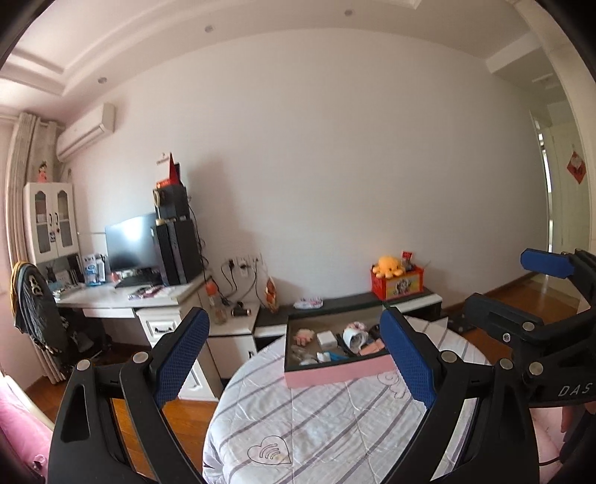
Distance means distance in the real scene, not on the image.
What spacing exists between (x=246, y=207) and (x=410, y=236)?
3.862ft

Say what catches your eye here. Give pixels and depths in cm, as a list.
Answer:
- white quilted cloth [317,421]: 30.3 cm

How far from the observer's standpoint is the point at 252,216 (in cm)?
148.8

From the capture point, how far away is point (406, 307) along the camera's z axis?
1218 millimetres

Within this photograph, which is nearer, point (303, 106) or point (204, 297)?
point (204, 297)

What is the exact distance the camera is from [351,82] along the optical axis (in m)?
1.370

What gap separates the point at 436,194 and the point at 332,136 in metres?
0.909

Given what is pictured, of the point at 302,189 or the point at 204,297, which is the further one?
the point at 302,189

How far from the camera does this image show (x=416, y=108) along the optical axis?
1396mm

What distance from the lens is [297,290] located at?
1558 mm

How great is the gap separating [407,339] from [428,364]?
18 mm

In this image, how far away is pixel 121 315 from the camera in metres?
0.997

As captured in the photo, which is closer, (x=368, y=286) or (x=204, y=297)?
(x=204, y=297)

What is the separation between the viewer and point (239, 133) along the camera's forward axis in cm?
141.5

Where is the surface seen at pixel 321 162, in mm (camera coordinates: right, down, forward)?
(190, -552, 1450)

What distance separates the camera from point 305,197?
1.477m

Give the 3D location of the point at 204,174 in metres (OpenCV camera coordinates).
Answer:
(-0.605, -0.487, 1.446)

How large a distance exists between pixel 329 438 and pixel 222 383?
1275mm
